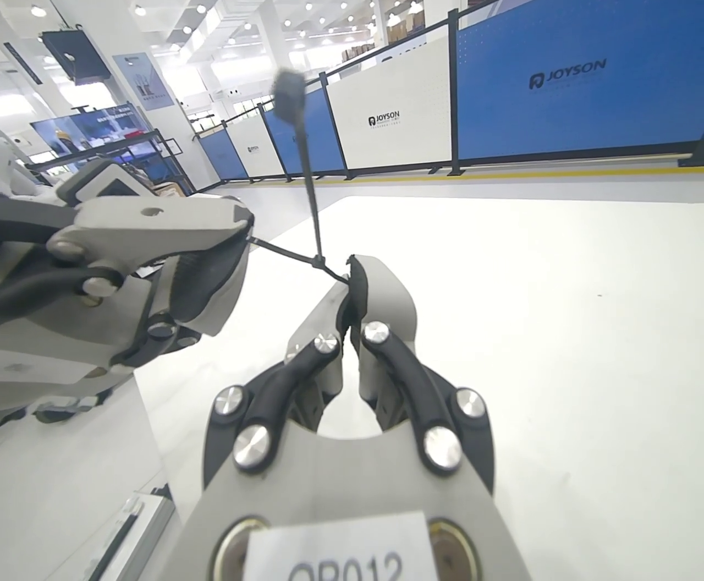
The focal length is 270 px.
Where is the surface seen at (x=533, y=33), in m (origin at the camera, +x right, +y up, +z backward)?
(1.121, 1.542, -1.558)

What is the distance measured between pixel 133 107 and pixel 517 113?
17.306ft

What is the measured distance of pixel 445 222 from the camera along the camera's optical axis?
17.32 inches

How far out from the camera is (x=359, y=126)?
8.418ft

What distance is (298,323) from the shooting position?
325mm

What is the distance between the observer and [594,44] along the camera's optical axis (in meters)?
1.445

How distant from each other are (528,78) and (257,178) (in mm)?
3739

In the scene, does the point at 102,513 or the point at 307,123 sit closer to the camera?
the point at 102,513

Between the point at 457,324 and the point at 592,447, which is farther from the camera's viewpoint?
the point at 457,324

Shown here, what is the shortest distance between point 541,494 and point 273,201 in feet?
10.708

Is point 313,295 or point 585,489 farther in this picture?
point 313,295

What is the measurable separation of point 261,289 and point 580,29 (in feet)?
7.620

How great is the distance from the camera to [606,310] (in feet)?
0.758

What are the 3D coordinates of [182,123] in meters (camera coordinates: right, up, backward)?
(-2.987, 2.654, -4.212)

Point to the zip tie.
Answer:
[306, 176]

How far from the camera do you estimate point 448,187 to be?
204.9 centimetres

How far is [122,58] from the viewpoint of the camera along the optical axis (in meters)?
3.573

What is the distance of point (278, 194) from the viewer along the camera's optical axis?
10.527ft
